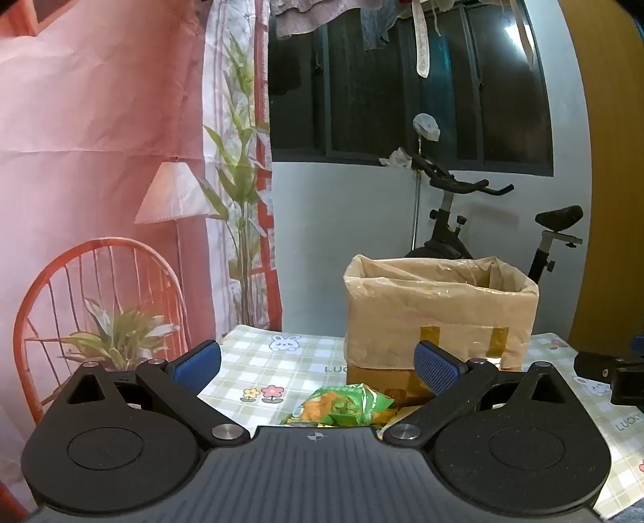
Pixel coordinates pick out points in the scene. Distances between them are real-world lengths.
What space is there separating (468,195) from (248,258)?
1355mm

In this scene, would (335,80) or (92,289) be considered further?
(335,80)

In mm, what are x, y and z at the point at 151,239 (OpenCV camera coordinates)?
(-309, -62, 500)

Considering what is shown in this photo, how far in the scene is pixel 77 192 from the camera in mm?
327

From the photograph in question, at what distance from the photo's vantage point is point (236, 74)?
704 millimetres

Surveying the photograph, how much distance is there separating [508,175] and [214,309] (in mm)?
1552

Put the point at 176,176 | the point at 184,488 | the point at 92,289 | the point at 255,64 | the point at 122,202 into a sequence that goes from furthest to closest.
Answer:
the point at 255,64, the point at 176,176, the point at 122,202, the point at 92,289, the point at 184,488

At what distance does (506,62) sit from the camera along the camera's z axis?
119.8cm

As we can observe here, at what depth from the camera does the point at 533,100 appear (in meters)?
1.13

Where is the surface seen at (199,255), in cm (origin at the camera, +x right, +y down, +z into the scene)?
(-27.1, -4.1, 65.3)

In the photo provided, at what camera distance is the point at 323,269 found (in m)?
1.56

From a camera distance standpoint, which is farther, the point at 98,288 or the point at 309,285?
the point at 309,285

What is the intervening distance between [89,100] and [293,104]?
53.75 inches

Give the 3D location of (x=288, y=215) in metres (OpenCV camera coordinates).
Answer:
(-0.135, -0.269, 1.378)

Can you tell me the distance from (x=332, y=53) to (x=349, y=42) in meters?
0.25

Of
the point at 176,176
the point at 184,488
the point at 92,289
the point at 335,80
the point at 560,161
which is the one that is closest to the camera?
the point at 184,488

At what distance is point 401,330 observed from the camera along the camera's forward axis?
409mm

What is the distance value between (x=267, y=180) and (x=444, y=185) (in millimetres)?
822

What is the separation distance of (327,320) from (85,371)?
1.60 meters

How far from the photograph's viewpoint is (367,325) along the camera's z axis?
420mm

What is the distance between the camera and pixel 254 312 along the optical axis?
3.044ft

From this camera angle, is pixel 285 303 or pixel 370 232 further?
pixel 370 232

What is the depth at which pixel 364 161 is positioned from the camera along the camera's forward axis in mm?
1685
